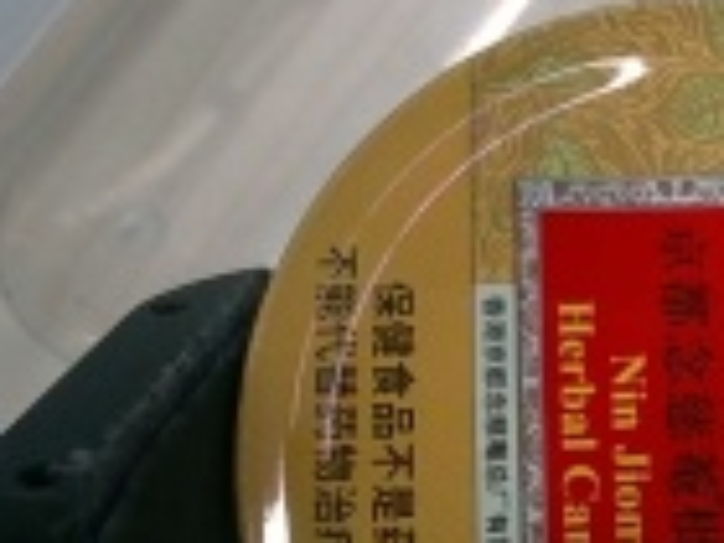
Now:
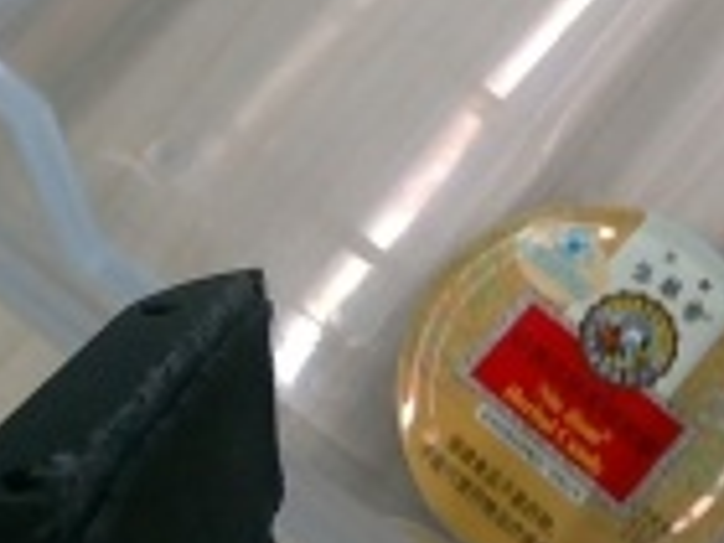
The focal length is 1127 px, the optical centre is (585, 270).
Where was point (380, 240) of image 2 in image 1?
hidden
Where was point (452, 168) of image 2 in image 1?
hidden
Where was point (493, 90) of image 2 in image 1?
hidden
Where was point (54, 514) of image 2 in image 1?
on the gripper
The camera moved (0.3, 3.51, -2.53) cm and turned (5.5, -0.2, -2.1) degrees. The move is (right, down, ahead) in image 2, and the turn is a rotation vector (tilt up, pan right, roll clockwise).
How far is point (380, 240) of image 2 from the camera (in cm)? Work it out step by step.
In image 1: hidden, so can't triangulate
Estimated depth ≈ 23.7 cm
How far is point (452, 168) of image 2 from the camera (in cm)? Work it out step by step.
In image 1: hidden, so can't triangulate
Estimated depth ≈ 24.2 cm
